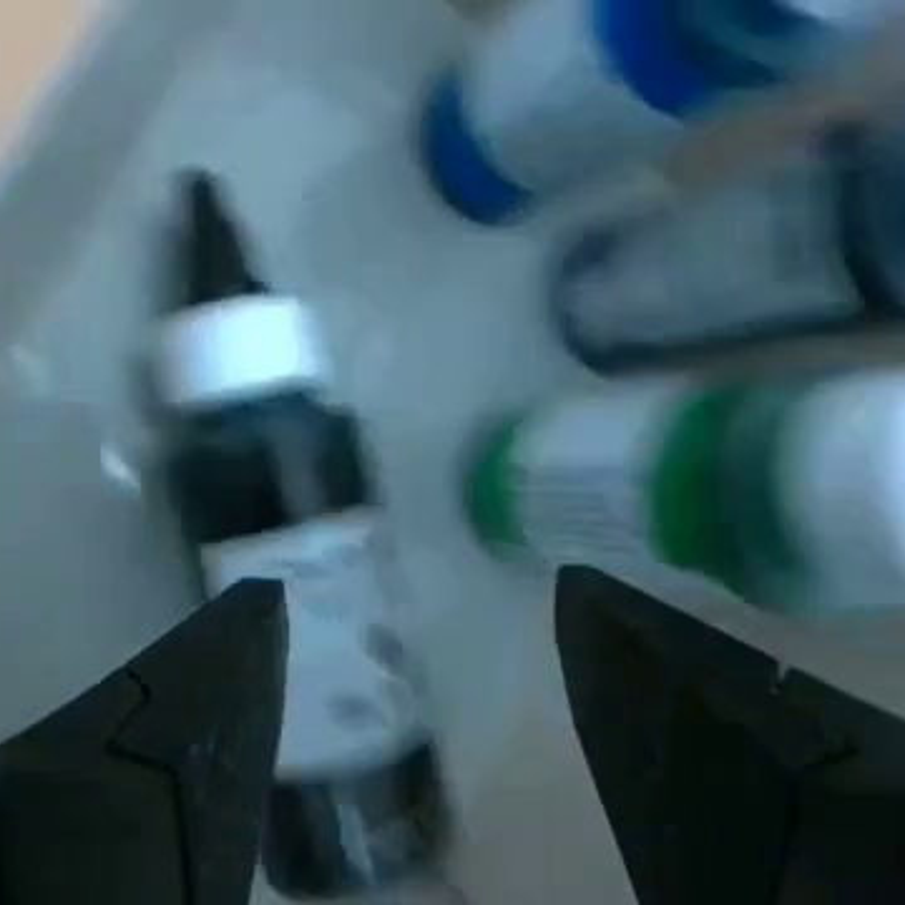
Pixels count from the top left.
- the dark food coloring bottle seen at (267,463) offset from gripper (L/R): 2 cm left
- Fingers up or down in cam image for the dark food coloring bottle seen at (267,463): Up
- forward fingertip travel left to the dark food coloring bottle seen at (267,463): 2 cm
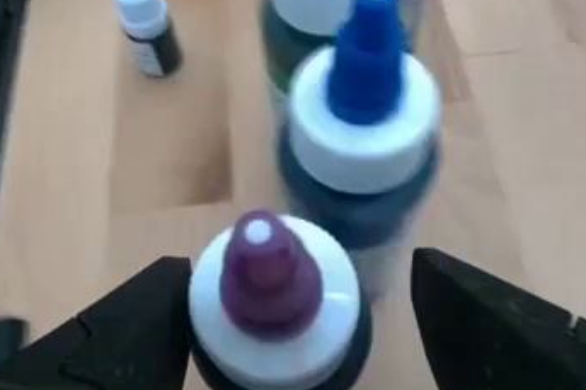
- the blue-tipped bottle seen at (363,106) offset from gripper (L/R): 1 cm right
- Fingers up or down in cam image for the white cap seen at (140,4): Up
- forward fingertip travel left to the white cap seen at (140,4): 11 cm
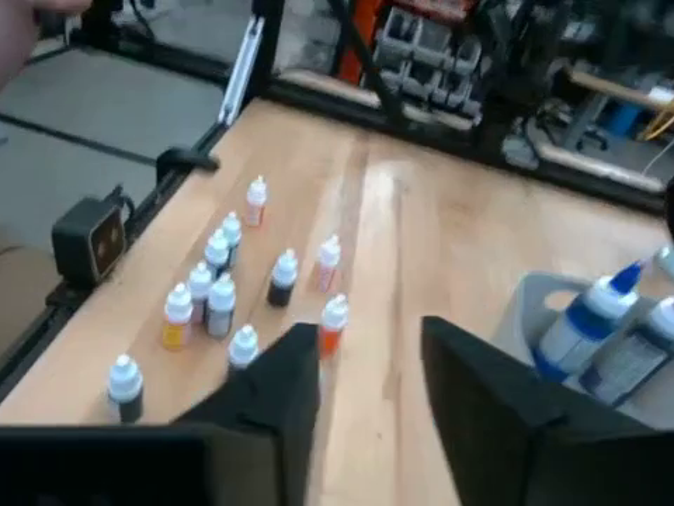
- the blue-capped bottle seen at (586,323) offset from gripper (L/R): 17 cm right
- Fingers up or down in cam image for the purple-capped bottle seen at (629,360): Down
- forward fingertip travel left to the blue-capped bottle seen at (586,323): 19 cm
